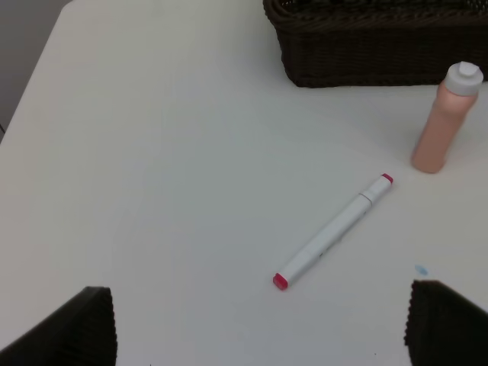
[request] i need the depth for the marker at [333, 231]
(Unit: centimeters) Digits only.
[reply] 38.4
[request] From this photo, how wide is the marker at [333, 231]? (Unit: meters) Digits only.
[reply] 0.016
